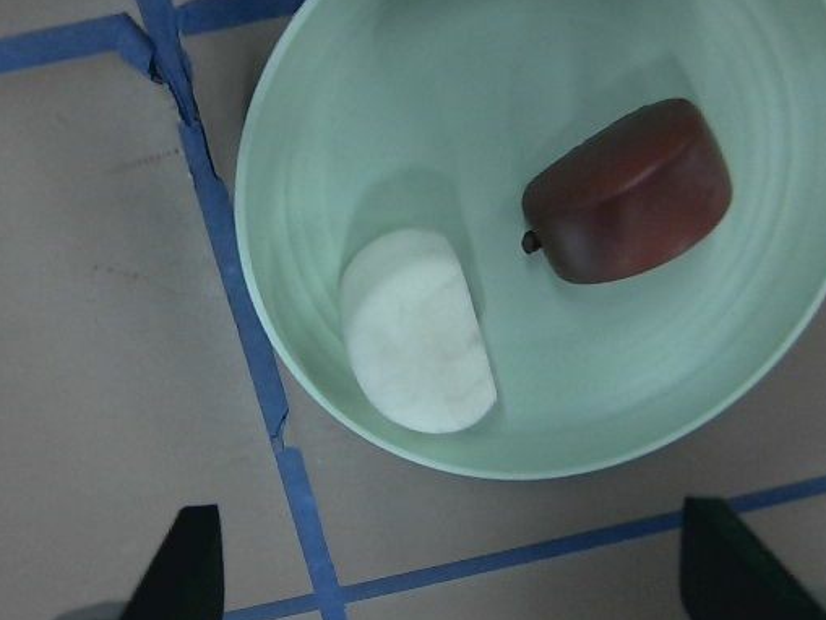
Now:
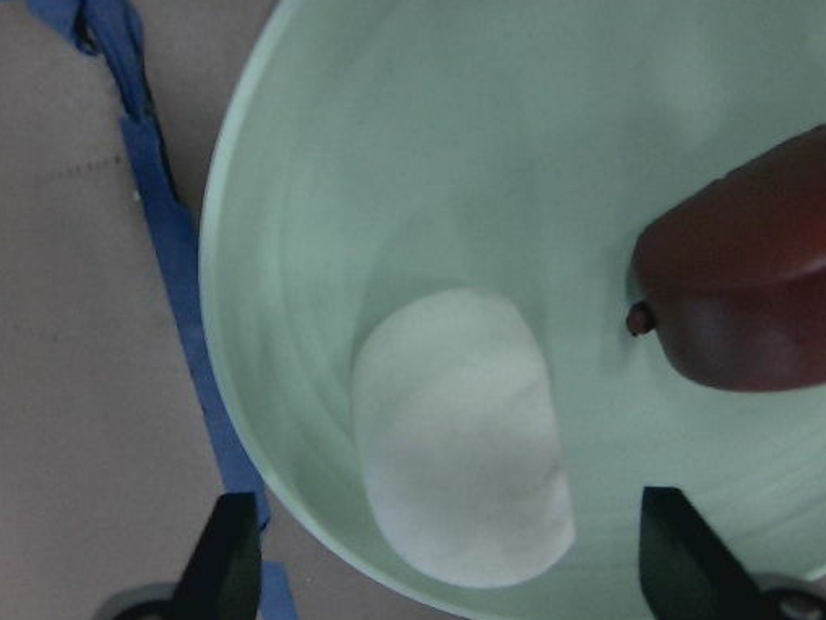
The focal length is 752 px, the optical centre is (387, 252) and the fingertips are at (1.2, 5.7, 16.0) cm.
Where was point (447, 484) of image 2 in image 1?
[401, 349]
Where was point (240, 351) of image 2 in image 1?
[263, 271]
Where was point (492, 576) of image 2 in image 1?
[440, 421]
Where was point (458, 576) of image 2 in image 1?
[417, 421]
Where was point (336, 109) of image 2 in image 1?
[317, 109]
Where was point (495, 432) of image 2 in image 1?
[430, 312]
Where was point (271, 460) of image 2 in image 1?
[285, 344]
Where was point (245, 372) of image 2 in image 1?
[266, 285]
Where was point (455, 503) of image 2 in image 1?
[408, 363]
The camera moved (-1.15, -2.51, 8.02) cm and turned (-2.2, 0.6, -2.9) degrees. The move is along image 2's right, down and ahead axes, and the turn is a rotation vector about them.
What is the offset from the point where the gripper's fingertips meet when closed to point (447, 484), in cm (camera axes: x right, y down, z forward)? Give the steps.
Match in image 1: (401, 349)
Lens distortion: small
Without the rotation = (401, 349) rotated by (2.2, -0.6, 2.9) degrees = (389, 320)
Shift in y = 320 − 484 = -164 px
Pixels from centre = 320 − 252 = 68 px
Depth = (focal length × move down − pixels from centre × move ahead) ÷ shift = (752 × (-2.51) − 68 × 8.02) ÷ (-164) = (-1887.52 − 545.36) ÷ (-164) = -2432.88 ÷ (-164) = 14.8 cm
Right of the camera = (x − centre x) × depth ÷ focal length = (447 − 387) × 14.8 ÷ 752 = 1.2 cm
Down from the camera = (y − centre y) × depth ÷ focal length = (484 − 252) × 14.8 ÷ 752 = 4.6 cm
From the fingertips = (right, down, depth) − fingertips = (1.2, 4.6, 14.8) − (1.2, 5.7, 16.0) = (0.0, -1.1, -1.2) cm
Between the fingers? maybe
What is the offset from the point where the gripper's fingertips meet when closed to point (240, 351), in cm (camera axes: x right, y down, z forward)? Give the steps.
Match in image 1: (263, 271)
Lens distortion: small
Without the rotation = (263, 271) rotated by (2.2, -0.6, 2.9) degrees = (255, 236)
Shift in y = 236 − 351 = -115 px
Pixels from centre = 236 − 252 = -16 px
Depth = (focal length × move down − pixels from centre × move ahead) ÷ shift = (752 × (-2.51) − (-16) × 8.02) ÷ (-115) = (-1887.52 − (-128.32)) ÷ (-115) = -1759.2 ÷ (-115) = 15.3 cm
Right of the camera = (x − centre x) × depth ÷ focal length = (240 − 387) × 15.3 ÷ 752 = -3.0 cm
Down from the camera = (y − centre y) × depth ÷ focal length = (351 − 252) × 15.3 ÷ 752 = 2.0 cm
From the fingertips = (right, down, depth) − fingertips = (-3.0, 2.0, 15.3) − (1.2, 5.7, 16.0) = (-4.2, -3.7, -0.7) cm
Between the fingers? no
